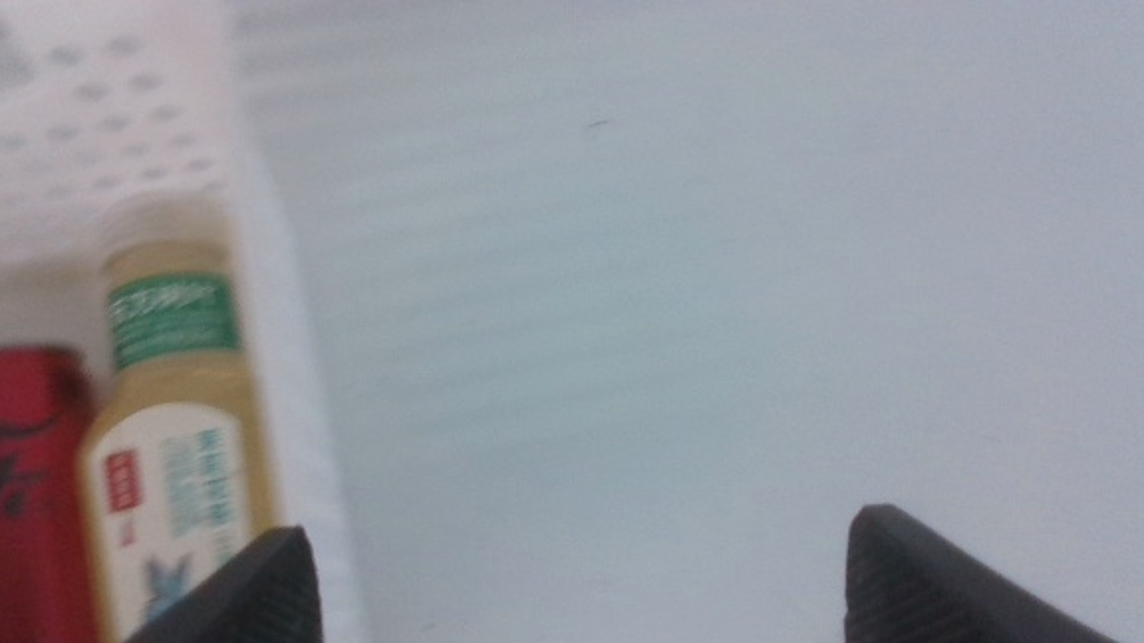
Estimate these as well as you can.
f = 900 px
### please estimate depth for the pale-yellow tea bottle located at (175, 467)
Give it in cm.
27.4 cm

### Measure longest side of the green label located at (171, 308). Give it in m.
0.040 m

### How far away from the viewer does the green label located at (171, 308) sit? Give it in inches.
11.8 in

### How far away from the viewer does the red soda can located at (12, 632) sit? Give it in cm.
26.3 cm

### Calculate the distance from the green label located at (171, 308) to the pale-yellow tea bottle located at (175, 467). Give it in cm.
5.8 cm

